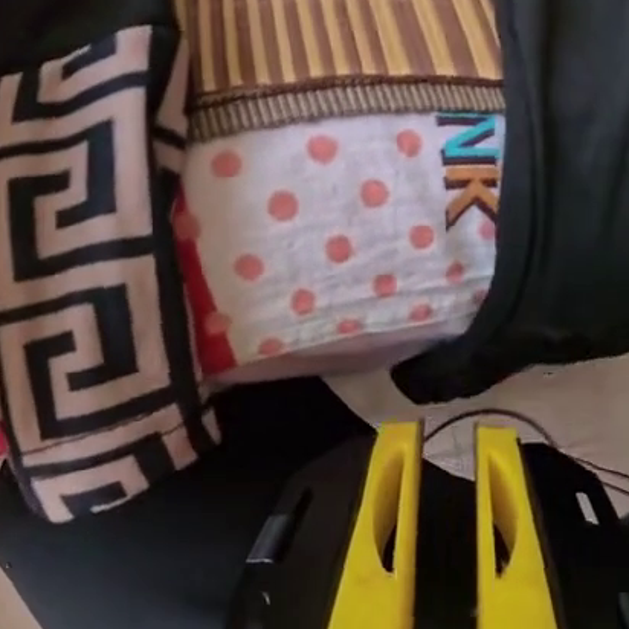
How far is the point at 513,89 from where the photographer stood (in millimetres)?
148

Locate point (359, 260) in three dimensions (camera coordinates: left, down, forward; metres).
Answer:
(-0.016, -0.020, 0.161)

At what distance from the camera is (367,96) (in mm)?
148

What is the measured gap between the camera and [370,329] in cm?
18.0

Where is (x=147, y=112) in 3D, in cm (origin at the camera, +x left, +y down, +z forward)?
(4.9, -5.7, 11.7)

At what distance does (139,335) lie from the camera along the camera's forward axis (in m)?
0.13

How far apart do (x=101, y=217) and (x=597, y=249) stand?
0.20m

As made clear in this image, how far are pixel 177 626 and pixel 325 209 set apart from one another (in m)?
0.15

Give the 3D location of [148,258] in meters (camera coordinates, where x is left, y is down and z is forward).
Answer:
(0.047, -0.017, 0.125)

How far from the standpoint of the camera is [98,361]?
122mm

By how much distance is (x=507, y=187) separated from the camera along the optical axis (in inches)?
6.19

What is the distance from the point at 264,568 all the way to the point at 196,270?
0.329 feet

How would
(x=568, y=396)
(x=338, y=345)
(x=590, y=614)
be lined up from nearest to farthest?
(x=590, y=614)
(x=338, y=345)
(x=568, y=396)

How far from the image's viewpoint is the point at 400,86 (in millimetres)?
150

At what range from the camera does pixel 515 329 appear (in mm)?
203

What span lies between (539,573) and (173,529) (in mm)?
129

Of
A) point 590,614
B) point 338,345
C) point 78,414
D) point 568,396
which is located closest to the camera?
point 590,614

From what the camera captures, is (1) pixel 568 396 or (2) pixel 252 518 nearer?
(2) pixel 252 518

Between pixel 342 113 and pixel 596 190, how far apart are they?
11.0 centimetres

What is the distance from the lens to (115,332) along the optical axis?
0.12 meters

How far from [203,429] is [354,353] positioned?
0.08m

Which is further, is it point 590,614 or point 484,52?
point 484,52
